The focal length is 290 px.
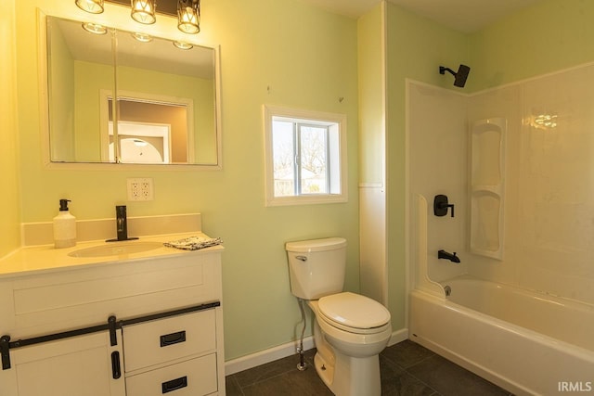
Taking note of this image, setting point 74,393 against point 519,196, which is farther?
point 519,196

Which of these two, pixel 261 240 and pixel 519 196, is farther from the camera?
pixel 519 196

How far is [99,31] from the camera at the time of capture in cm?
142

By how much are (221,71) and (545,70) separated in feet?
7.30

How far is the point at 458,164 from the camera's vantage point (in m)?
2.43

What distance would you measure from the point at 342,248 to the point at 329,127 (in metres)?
0.91

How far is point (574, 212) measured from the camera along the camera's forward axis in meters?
1.89

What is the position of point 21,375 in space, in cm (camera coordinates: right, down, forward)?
(-93, 60, 96)

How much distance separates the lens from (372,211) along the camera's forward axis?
2.09m

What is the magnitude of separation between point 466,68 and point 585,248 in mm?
1468

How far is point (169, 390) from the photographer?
120cm

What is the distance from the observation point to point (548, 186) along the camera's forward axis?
79.3 inches

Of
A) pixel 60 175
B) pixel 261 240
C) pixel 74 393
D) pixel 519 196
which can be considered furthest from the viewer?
pixel 519 196

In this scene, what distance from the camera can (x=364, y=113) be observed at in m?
2.13

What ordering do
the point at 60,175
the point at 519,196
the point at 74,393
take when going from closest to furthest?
the point at 74,393
the point at 60,175
the point at 519,196

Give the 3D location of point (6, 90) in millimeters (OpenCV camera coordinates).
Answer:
(-1238, -458, 1213)

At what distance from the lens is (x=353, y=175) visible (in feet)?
7.14

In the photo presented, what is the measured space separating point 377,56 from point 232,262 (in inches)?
67.5

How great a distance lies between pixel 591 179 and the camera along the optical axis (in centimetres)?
182

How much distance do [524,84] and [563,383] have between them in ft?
6.32

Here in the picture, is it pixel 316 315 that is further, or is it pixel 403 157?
pixel 403 157

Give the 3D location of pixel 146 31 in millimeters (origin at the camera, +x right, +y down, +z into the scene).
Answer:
(-799, -885, 1510)

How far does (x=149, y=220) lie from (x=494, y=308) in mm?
2569
